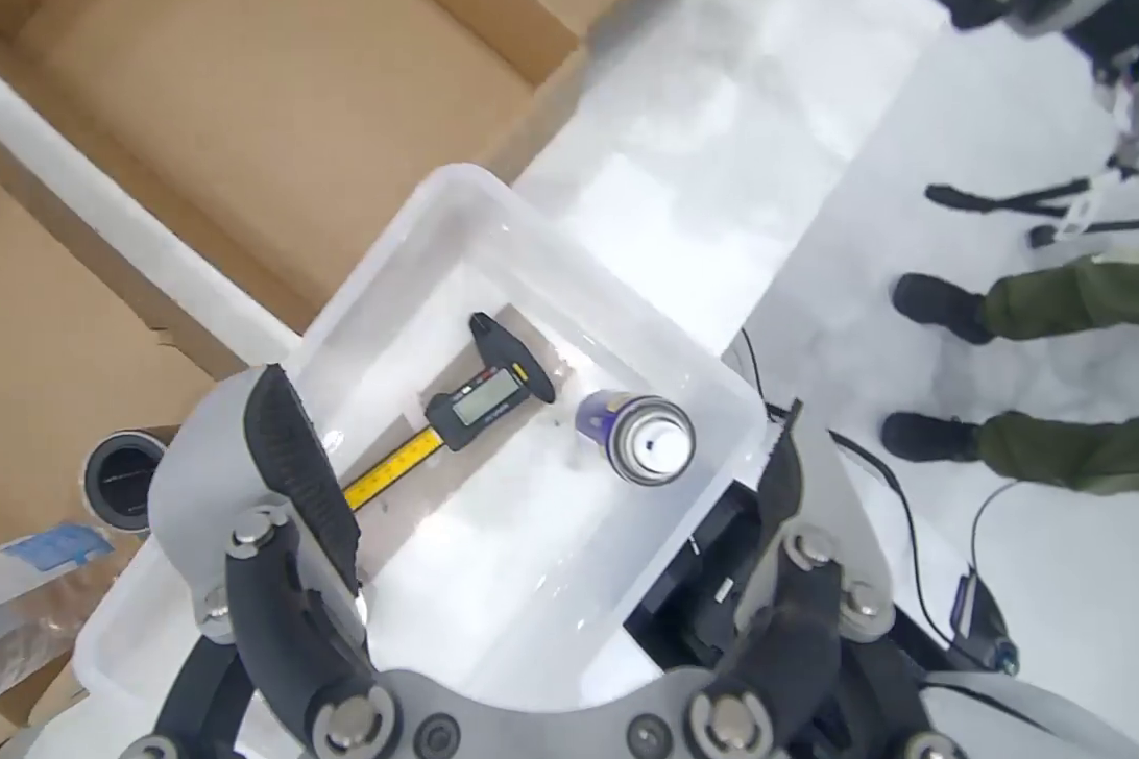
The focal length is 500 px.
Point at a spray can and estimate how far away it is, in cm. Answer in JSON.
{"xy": [649, 441], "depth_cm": 22.0}
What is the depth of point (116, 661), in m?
0.220
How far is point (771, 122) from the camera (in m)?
0.340
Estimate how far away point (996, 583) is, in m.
1.127
